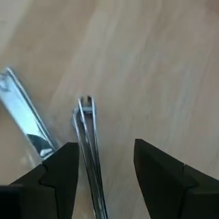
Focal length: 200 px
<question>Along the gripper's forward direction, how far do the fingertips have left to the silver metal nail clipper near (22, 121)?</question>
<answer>Estimated 2.1cm.</answer>
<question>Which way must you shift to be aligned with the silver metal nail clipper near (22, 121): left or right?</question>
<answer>Left!</answer>
